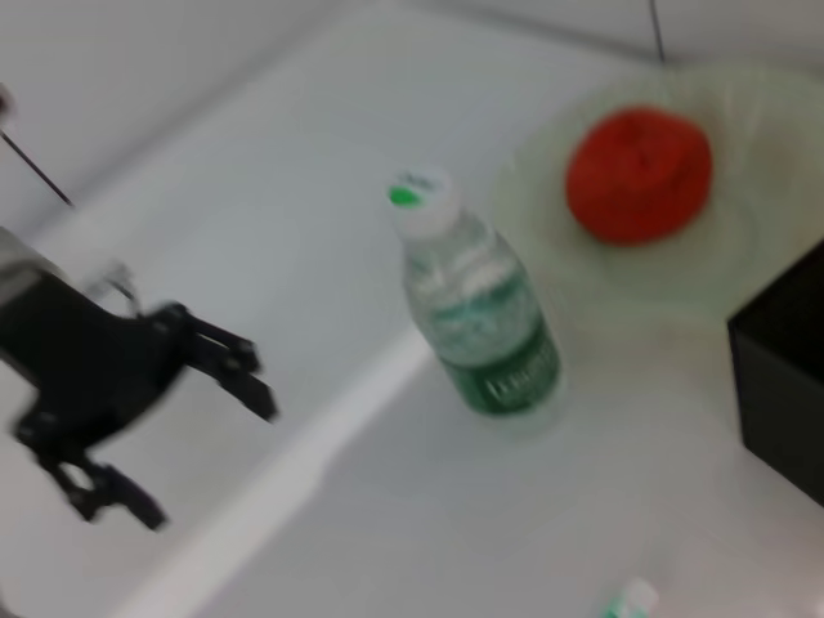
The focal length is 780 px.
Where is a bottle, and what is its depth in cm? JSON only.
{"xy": [473, 310], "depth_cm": 35.9}
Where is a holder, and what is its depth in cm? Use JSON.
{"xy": [786, 388], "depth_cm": 31.0}
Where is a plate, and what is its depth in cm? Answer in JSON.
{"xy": [760, 246], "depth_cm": 45.4}
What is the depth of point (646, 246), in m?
0.485
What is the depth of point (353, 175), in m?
0.657
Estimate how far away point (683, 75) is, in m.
0.508
